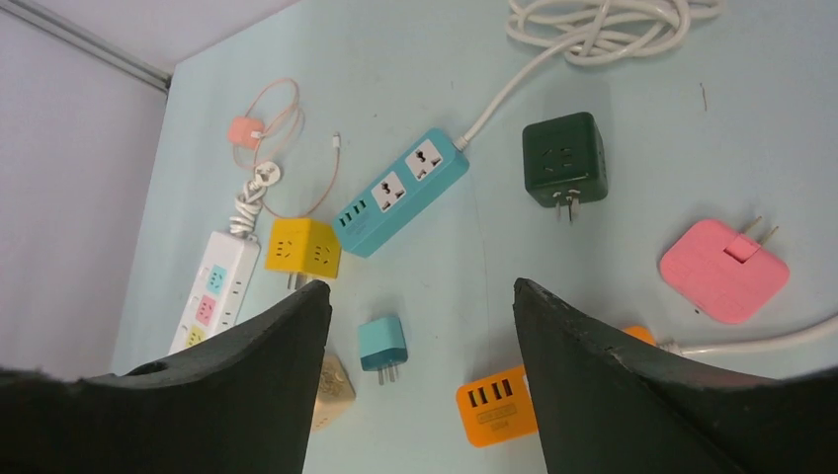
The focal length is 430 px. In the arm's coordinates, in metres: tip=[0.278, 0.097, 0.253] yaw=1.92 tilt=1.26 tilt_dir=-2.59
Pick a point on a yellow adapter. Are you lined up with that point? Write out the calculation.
Yellow adapter: at (303, 246)
Spot straight below the gripper: (578, 338)
Error right in the picture ≈ -0.253 m
Error up in the picture ≈ 0.102 m
Picture right, in the arm's axes = (cos(yaw), sin(yaw)) = (cos(1.92), sin(1.92)) = (-0.342, 0.940)
Picture up, in the arm's axes = (-sin(yaw), cos(yaw)) = (-0.940, -0.342)
Move = error right × picture right + error up × picture up = -0.253 × (-0.342, 0.940) + 0.102 × (-0.940, -0.342) = (-0.009, -0.273) m
Goal = tip + move = (0.278, 0.097) + (-0.009, -0.273) = (0.269, -0.176) m
Length of the move = √((-0.009)² + (-0.273)²) = 0.273 m
Lined up (within 0.02 m)? 0.273 ≥ 0.02, so no
